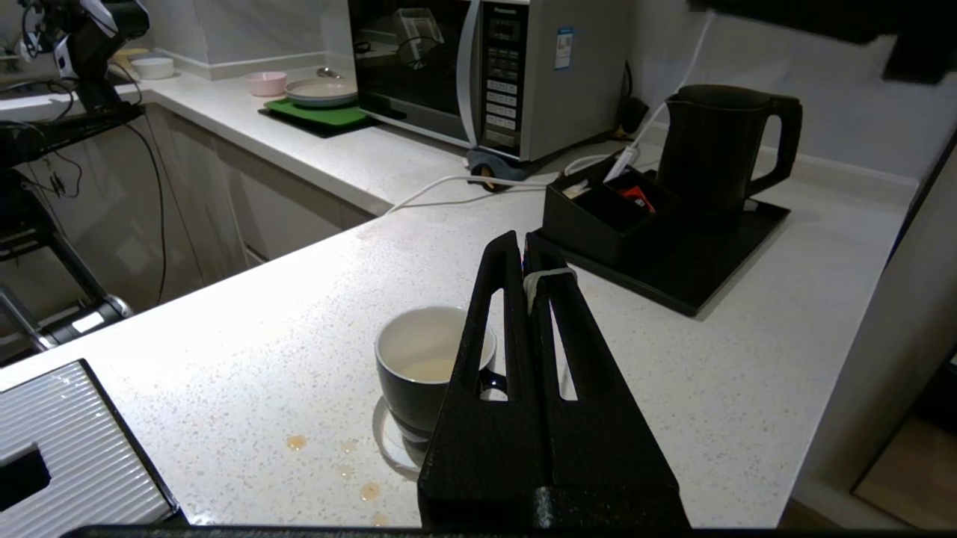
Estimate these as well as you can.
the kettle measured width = 178 mm
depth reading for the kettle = 625 mm
